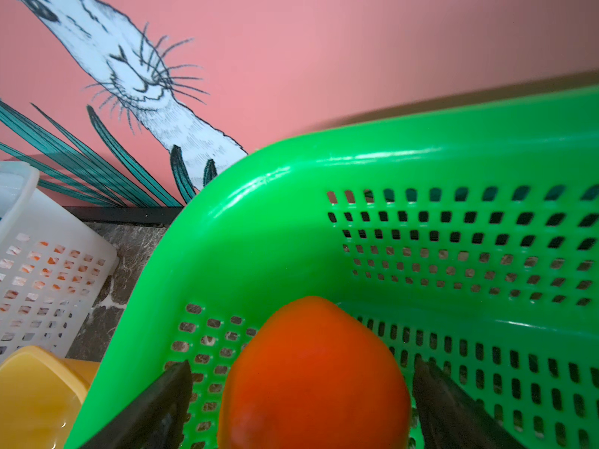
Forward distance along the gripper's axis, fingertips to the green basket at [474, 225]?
1.8 cm
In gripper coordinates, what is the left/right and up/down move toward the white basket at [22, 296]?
left by 23.5 cm, then down by 5.3 cm
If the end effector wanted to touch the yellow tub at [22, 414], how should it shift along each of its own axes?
left by 22.6 cm, then down by 12.6 cm, then forward by 5.5 cm
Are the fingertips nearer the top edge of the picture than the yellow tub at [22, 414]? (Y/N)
Y
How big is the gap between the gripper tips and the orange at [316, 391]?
1.7 cm
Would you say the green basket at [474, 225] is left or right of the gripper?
right
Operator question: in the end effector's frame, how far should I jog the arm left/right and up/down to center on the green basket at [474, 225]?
right by 6.1 cm, then up by 5.0 cm
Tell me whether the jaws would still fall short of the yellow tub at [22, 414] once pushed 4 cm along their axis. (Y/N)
Y
